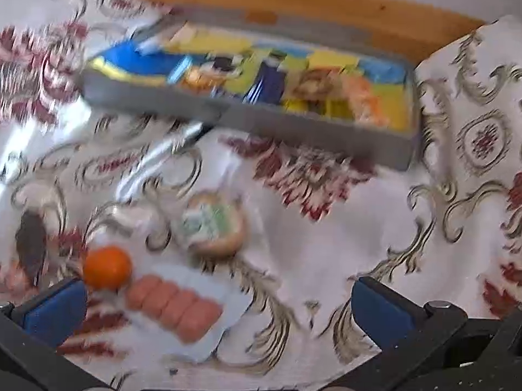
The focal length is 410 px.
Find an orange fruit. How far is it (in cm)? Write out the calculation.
Position in the image: (106, 267)
Endpoints: (105, 290), (108, 245)
Span in pixels = √((108 - 105)² + (290 - 245)²) = 45 px
True span ≈ 3.2 cm
Depth = focal length · true span / span in pixels = 410 · 3.2 / 45 = 29.2 cm
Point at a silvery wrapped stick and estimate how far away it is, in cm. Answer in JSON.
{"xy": [159, 152], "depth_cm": 36.6}
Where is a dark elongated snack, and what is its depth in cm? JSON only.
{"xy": [30, 239], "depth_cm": 30.7}
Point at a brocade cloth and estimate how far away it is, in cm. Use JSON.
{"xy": [488, 144], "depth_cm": 32.2}
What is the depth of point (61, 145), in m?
0.41
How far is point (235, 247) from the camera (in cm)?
30.3
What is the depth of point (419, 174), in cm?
32.1
